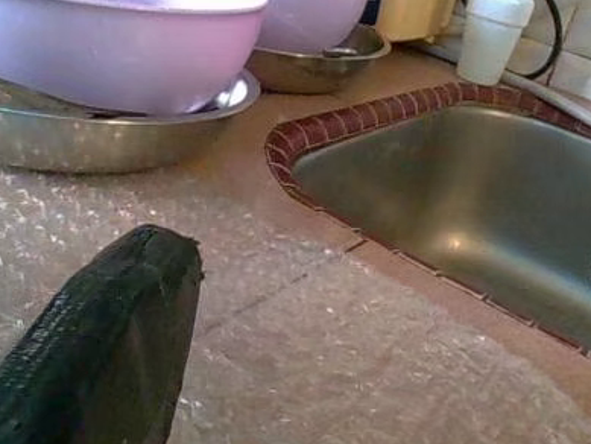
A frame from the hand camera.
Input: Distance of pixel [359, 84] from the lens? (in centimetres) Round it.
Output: Roughly 44 cm from the viewpoint.
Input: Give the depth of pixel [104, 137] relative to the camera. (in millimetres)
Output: 226 mm or so.
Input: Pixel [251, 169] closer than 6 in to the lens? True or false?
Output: false
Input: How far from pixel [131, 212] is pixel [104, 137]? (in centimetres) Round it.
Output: Just about 3 cm.
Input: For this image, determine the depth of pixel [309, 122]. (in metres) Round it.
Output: Pixel [309, 122] sits about 0.35 m away.
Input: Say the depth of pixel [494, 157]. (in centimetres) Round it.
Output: Its depth is about 50 cm.
